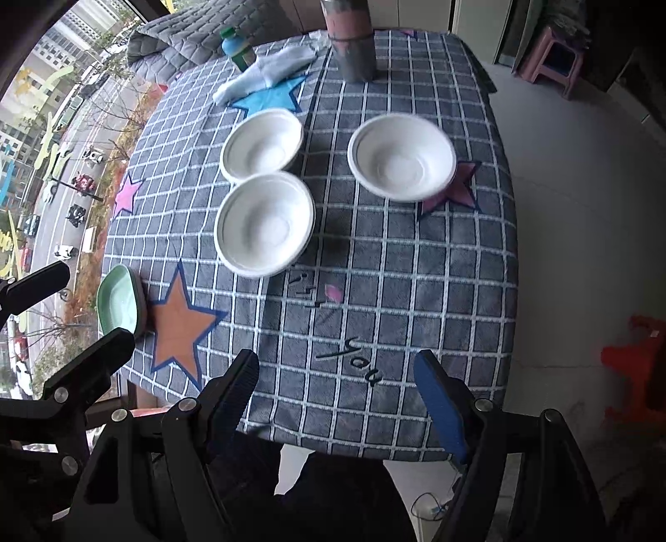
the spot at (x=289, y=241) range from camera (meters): 0.31
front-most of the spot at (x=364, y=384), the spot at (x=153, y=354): spot at (x=364, y=384)
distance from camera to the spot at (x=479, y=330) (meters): 0.26
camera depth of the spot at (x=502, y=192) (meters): 0.27
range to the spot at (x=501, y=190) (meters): 0.27
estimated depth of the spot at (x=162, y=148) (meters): 0.40
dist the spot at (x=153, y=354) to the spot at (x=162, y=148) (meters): 0.42
